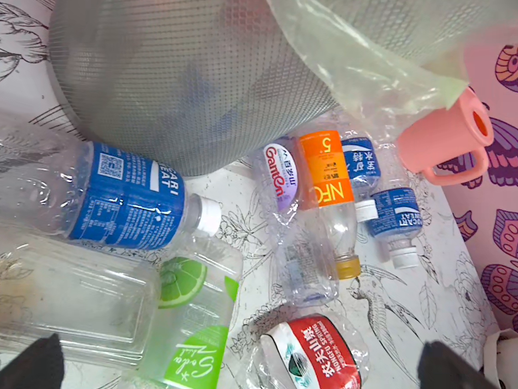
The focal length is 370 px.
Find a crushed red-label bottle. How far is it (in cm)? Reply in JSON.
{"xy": [313, 370], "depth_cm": 31.5}
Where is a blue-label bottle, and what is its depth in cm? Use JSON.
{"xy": [122, 196], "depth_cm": 24.5}
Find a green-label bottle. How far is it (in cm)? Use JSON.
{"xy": [194, 342], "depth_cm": 24.2}
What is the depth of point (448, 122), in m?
0.547
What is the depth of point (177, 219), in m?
0.268
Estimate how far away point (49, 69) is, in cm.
31.0
